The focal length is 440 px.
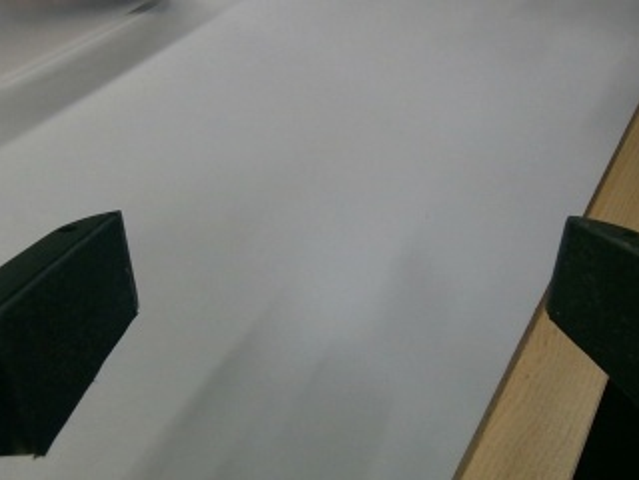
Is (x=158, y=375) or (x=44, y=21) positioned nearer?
(x=158, y=375)

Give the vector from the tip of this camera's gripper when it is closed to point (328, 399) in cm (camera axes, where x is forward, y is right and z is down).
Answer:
(1.7, -0.5, 4.5)

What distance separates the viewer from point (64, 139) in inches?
7.29

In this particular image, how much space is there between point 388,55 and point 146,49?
0.127 metres

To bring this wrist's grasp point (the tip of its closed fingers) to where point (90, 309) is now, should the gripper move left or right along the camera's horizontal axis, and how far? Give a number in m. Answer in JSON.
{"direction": "left", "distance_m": 0.046}

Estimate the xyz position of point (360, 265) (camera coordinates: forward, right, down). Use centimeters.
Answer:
(15.6, 1.5, 0.9)

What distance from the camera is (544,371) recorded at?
140 millimetres

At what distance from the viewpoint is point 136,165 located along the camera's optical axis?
17.8cm

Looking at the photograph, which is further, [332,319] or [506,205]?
[506,205]

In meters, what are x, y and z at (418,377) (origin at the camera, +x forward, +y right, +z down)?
(0.134, 0.030, 0.042)

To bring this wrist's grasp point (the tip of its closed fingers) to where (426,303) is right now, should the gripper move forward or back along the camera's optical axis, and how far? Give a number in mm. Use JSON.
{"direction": "forward", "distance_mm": 37}

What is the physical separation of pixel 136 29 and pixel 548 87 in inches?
8.66

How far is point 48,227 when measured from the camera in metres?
0.159

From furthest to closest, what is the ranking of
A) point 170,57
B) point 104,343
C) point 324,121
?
point 170,57
point 324,121
point 104,343

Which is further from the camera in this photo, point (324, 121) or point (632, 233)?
point (324, 121)

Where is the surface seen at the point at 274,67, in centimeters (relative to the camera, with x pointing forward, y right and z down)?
(22.1, -2.3, -8.8)

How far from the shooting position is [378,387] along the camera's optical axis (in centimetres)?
13.1

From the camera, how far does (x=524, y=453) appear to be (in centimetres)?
12.6

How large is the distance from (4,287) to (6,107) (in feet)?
0.591

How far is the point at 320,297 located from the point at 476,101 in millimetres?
133

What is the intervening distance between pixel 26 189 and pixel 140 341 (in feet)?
0.281

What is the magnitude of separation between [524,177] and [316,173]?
88 millimetres

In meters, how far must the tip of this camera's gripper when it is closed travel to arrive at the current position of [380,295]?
0.043

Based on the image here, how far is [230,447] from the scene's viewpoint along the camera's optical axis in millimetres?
119

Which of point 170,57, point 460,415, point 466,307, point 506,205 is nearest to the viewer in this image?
point 460,415

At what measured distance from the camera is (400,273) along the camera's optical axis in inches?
6.10

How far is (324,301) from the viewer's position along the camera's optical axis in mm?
147
